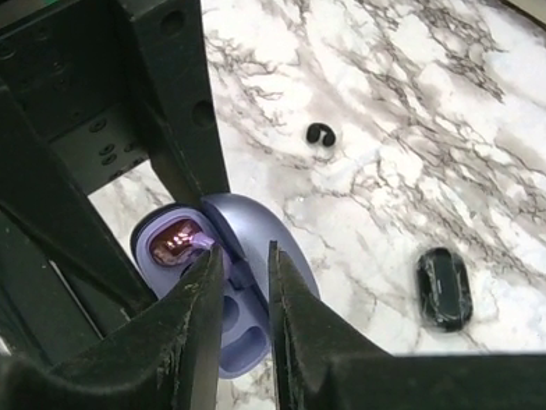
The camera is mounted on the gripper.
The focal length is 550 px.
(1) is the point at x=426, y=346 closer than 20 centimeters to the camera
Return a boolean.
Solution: false
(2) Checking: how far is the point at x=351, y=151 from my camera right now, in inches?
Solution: It's roughly 19.2 inches from the lens.
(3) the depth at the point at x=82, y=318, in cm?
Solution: Around 43.8 centimeters.
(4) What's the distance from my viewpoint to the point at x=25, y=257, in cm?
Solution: Estimated at 45.1 centimeters.
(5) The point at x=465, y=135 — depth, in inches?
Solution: The depth is 19.5 inches.
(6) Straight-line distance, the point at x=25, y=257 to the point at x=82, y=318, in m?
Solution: Just about 0.072 meters.
